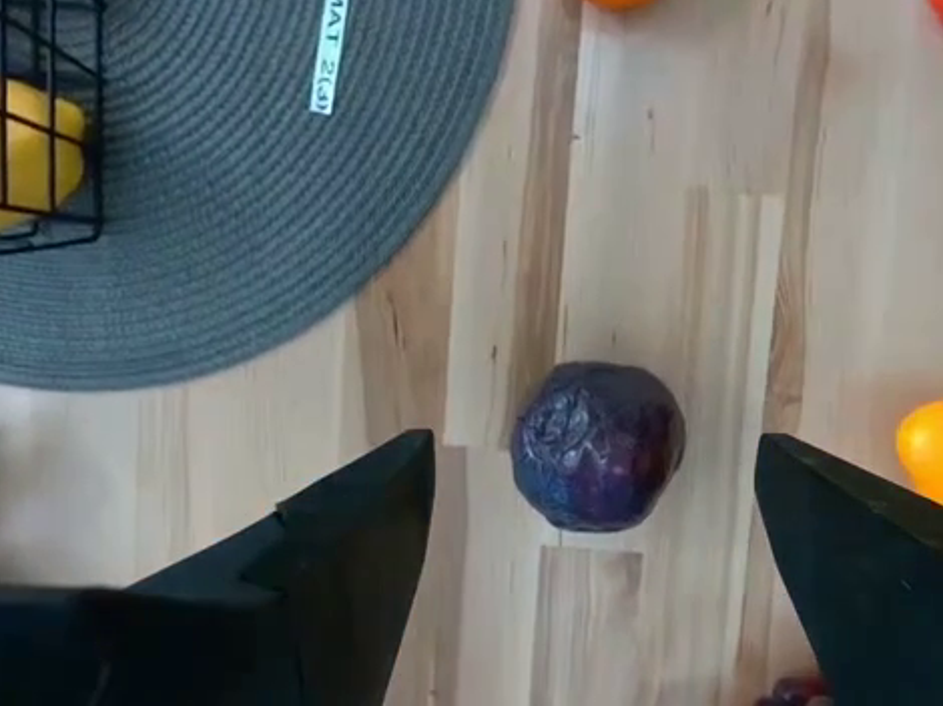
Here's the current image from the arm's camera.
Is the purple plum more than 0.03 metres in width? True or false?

True

